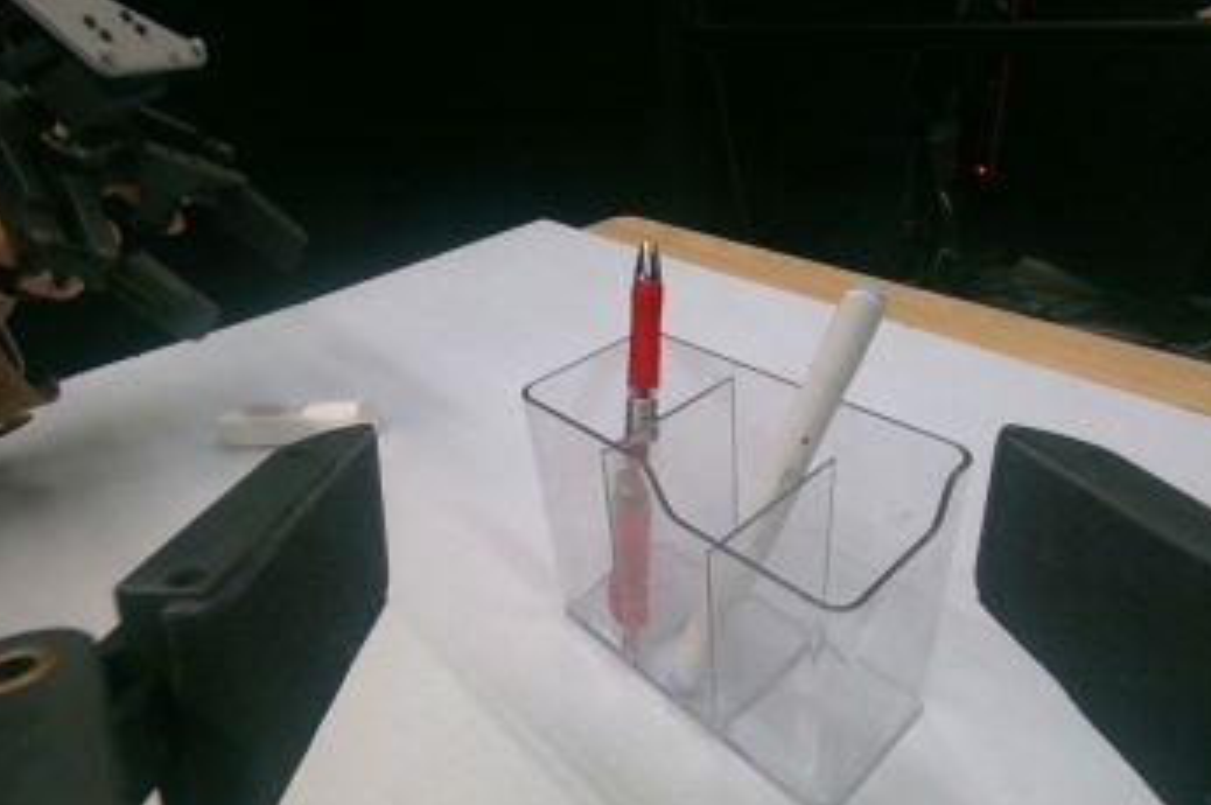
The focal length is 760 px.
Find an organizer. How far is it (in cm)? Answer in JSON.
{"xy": [796, 670], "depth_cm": 19.7}
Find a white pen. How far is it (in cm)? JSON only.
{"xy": [862, 306], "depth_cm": 21.2}
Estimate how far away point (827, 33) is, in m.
1.300
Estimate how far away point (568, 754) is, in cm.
24.9
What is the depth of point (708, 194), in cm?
175.8
